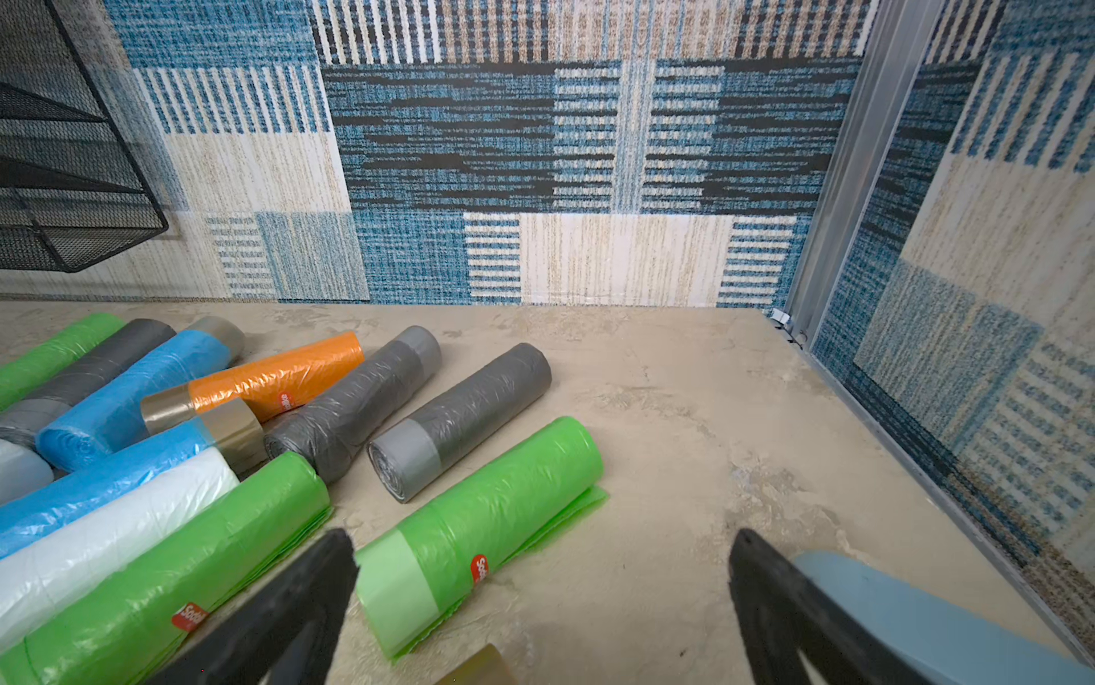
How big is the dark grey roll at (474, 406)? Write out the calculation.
Physical span: about 15.1 cm
Edges: (380, 478), (543, 355)
Span in pixels = sqrt((543 - 380)^2 + (478 - 355)^2) = 204 px
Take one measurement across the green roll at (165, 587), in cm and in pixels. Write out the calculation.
Physical span: about 4.1 cm
Edges: (142, 555), (194, 627)
Span in pixels = sqrt((194 - 142)^2 + (627 - 555)^2) = 89 px
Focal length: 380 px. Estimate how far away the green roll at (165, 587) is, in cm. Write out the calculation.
Distance from the camera = focal length * physical span / span in pixels = 380 * 4.1 / 89 = 17.5 cm
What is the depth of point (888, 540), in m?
0.24
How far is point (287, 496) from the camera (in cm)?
22.3
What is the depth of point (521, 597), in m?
0.21
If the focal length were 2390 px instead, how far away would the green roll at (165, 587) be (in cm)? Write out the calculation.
Distance from the camera = focal length * physical span / span in pixels = 2390 * 4.1 / 89 = 110.1 cm
